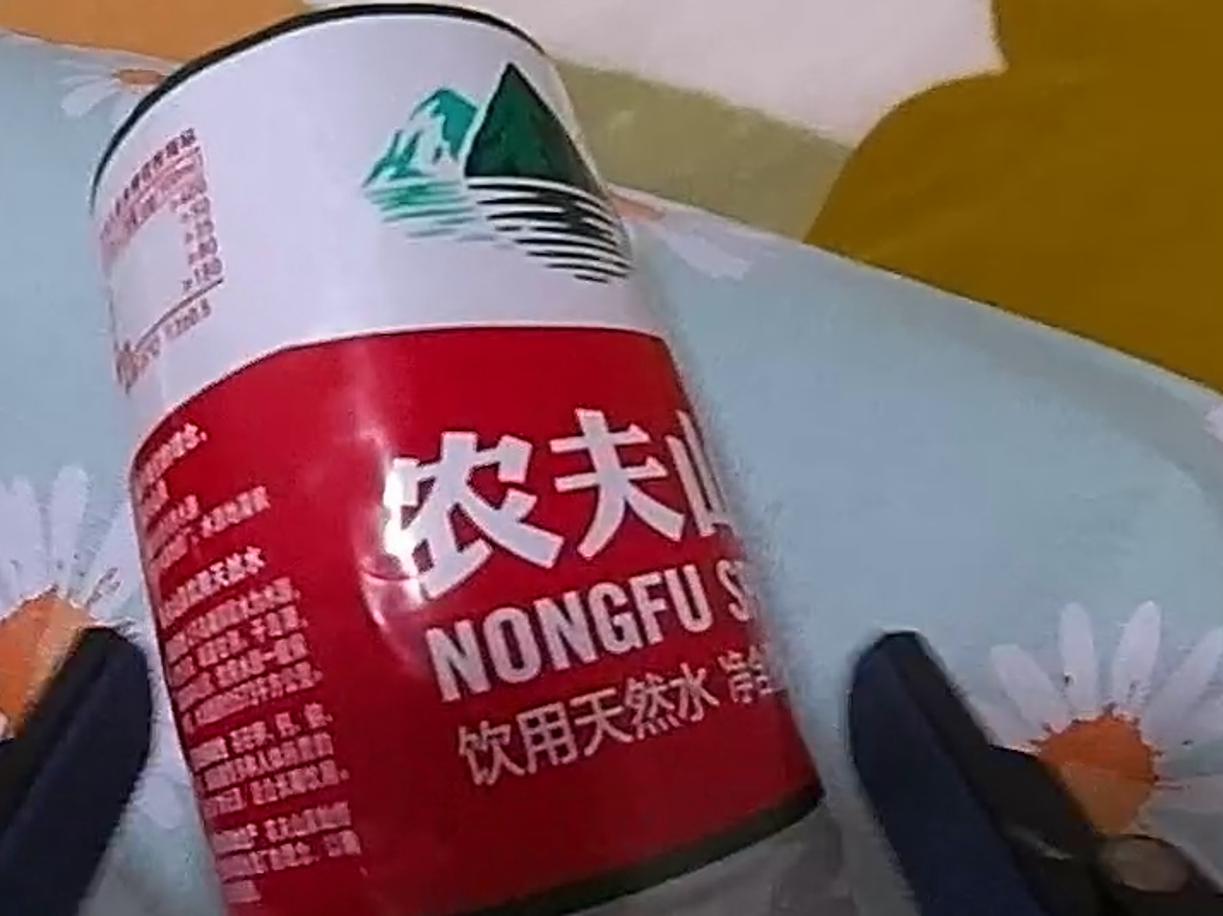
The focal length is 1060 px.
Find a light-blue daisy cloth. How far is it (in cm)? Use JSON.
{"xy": [1026, 499], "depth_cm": 14.1}
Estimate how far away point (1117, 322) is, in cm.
21.8
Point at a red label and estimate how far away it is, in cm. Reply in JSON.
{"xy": [447, 576], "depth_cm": 8.5}
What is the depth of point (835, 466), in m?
0.146
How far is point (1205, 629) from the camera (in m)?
0.126
